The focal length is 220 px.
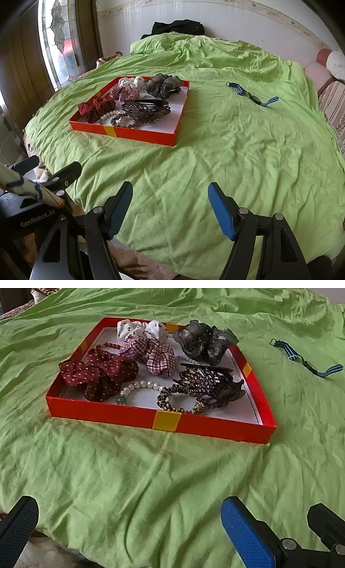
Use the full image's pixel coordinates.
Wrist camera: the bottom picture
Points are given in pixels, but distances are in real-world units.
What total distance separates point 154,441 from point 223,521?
0.127 m

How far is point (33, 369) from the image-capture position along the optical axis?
271 mm

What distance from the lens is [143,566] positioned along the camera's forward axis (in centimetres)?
14.4

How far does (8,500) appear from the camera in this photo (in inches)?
6.02

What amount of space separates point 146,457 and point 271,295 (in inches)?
26.86

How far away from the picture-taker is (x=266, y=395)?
33.0 cm

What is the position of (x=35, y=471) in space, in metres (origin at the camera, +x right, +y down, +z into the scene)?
(-0.128, 0.042, 0.171)

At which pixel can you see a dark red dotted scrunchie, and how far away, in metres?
(96, 373), 0.232 metres

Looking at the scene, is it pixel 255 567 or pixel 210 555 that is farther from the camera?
pixel 210 555

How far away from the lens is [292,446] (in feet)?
0.838

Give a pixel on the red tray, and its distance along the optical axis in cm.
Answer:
(160, 419), 22.3 cm

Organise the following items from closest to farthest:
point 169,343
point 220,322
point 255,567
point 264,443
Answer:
point 255,567, point 264,443, point 169,343, point 220,322

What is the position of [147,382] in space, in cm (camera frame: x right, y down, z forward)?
(-3.0, -5.9, 27.2)

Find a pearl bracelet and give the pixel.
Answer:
(142, 385)

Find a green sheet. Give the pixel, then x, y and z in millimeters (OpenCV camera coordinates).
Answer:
[139,467], at (-29, 35, 188)

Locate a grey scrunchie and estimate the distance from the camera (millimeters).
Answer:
(206, 339), 330 millimeters

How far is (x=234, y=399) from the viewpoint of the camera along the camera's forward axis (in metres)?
0.260

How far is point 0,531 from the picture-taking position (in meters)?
0.058

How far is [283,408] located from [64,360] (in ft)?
1.183

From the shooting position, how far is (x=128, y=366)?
272 millimetres

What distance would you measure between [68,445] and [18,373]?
0.170 m

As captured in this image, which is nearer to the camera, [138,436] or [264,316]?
[138,436]

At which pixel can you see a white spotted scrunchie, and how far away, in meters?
(142, 328), 0.333 meters
